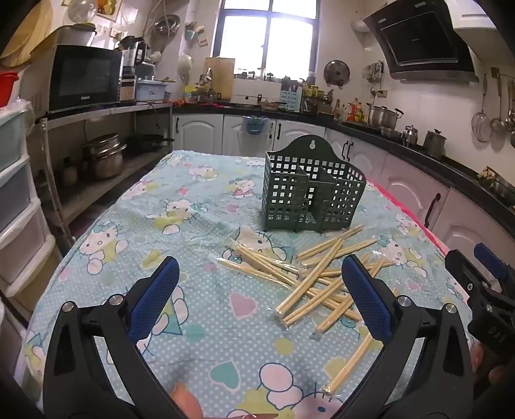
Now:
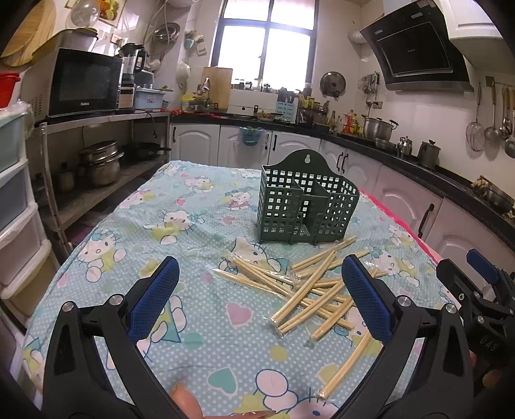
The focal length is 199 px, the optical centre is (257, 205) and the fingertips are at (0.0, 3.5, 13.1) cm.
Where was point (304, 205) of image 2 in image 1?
[309, 192]
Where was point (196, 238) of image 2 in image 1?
[199, 227]
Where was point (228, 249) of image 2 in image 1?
[232, 238]
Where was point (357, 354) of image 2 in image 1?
[364, 348]
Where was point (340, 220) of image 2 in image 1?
[346, 208]
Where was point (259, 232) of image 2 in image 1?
[264, 220]
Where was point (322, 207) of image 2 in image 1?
[328, 194]
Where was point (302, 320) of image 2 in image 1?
[308, 311]
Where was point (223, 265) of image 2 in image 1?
[227, 254]
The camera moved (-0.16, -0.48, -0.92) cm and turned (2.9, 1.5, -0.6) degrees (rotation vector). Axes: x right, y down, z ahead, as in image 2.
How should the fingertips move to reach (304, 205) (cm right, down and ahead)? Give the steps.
Match in image 1: (309, 192)
Lens distortion: small
With the camera's turn undone = (309, 192) rotated by (-2.9, -1.5, 0.6) degrees = (303, 203)
Shift in y = 203 - 205 = -2 px, too small to triangulate
Depth ~ 34.2 cm
Right of the camera = (x - centre x) * depth / focal length = (304 - 257) * 34.2 / 199 = 8.1 cm
Down from the camera = (y - centre y) * depth / focal length = (205 - 205) * 34.2 / 199 = 0.0 cm
From the fingertips = (right, down, depth) - fingertips = (8.1, 0.0, 34.2) - (0.0, 3.5, 13.1) = (8.1, -3.5, 21.1) cm
Would the fingertips close on that exact spot? no
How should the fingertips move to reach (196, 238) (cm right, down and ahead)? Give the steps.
Match in image 1: (199, 227)
Lens distortion: small
With the camera's turn undone = (199, 227) rotated by (-2.9, -1.5, 0.6) degrees = (193, 237)
Shift in x = 193 - 196 = -3 px, too small to triangulate
Depth ~ 32.9 cm
Right of the camera ~ -10.4 cm
Down from the camera ~ 5.6 cm
From the fingertips = (right, down, depth) - fingertips = (-10.4, 5.6, 32.9) - (0.0, 3.5, 13.1) = (-10.4, 2.1, 19.8) cm
Would the fingertips close on that exact spot? no
